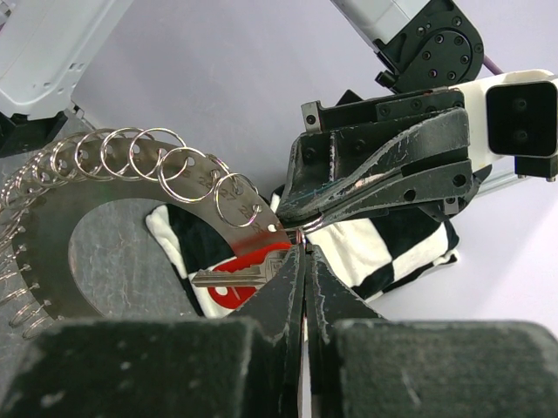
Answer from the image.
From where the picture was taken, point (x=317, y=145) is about 22.6 centimeters away.
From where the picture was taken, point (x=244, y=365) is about 3.4 centimeters away.
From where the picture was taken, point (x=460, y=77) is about 26.2 centimeters away.
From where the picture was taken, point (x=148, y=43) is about 65.5 centimeters away.
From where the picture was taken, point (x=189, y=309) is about 72.0 centimeters away.
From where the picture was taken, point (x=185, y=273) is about 72.6 centimeters away.
